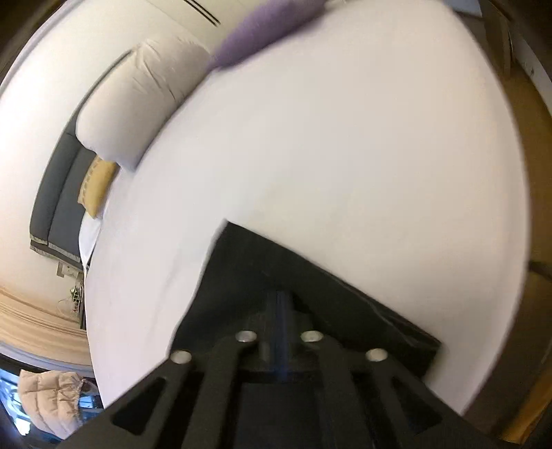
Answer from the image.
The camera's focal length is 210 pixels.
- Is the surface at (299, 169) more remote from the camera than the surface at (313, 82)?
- no
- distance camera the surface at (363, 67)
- 20.2 centimeters
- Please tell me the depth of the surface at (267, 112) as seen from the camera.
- 26.8 centimeters
